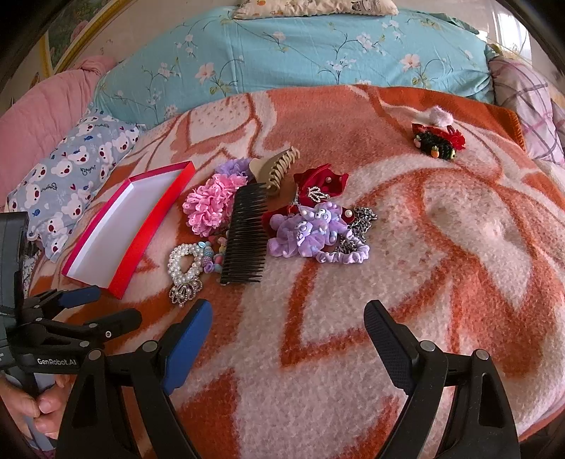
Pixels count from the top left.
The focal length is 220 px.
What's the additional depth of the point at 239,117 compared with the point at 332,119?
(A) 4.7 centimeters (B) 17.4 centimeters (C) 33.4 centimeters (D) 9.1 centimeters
D
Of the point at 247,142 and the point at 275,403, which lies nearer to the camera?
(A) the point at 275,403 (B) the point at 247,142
A
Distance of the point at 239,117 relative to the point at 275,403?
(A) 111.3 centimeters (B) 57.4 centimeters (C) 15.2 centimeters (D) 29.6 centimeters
B
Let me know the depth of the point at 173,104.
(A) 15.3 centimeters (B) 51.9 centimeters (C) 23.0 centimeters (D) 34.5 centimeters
B
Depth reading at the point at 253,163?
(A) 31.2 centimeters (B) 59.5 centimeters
A
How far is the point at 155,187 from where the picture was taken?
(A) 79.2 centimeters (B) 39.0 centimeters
B
